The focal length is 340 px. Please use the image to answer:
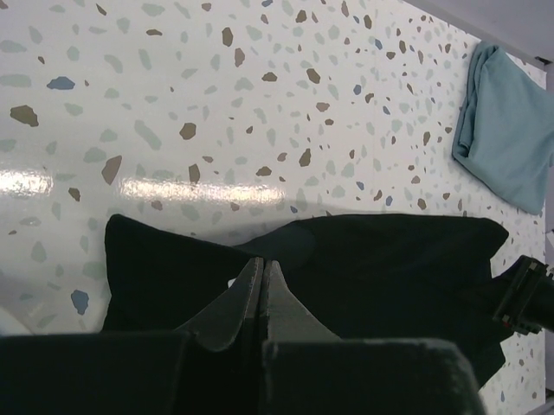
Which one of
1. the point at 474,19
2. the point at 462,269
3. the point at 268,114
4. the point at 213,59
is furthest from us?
the point at 474,19

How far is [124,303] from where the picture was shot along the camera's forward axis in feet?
0.969

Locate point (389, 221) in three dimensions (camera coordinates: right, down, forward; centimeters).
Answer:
(14.4, 1.5, 45.5)

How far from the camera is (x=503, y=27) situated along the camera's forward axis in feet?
2.014

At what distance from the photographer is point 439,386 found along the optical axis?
3.1 cm

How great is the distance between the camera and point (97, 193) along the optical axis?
292 mm

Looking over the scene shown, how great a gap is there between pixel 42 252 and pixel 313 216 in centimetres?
27.1

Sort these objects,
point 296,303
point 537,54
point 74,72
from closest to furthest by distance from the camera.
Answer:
point 296,303, point 74,72, point 537,54

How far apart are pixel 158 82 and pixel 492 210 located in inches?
23.28

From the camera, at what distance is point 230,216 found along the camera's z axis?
35.4 centimetres

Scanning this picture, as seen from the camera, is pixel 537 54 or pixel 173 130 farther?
pixel 537 54

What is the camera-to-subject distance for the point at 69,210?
282mm

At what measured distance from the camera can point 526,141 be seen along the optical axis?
611 millimetres

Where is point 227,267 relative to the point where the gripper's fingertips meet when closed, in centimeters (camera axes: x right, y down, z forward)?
(-4.4, 2.9, 16.7)

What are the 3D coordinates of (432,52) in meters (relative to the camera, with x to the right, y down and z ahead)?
(0.235, -0.248, 0.525)

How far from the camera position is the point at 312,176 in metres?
0.407

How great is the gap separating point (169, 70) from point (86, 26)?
0.073m

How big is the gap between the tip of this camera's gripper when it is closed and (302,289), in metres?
0.253

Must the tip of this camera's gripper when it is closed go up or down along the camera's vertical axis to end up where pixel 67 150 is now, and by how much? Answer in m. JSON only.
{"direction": "up", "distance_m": 0.074}

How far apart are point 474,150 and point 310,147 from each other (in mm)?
291

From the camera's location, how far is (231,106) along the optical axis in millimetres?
355

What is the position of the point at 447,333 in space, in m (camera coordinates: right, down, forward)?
(0.256, 0.192, 0.521)

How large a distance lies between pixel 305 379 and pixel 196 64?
1.174 ft

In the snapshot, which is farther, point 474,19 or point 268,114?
point 474,19

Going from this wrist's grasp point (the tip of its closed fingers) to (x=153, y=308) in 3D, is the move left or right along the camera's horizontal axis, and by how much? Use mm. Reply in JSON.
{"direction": "left", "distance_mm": 108}

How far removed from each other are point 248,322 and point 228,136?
0.972 feet
